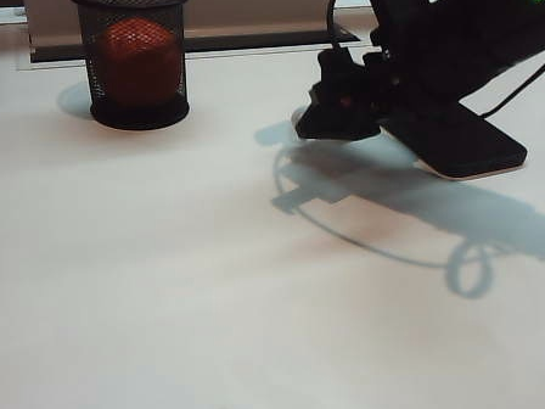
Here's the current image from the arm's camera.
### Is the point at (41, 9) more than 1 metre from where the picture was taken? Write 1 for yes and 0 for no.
0

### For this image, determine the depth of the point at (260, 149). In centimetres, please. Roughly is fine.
44 centimetres

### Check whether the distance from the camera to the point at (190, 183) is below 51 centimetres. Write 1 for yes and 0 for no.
1

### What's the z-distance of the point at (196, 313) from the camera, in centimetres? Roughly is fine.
29 centimetres

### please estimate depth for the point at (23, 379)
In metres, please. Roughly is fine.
0.25 metres

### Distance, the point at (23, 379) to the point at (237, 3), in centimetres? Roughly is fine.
56 centimetres

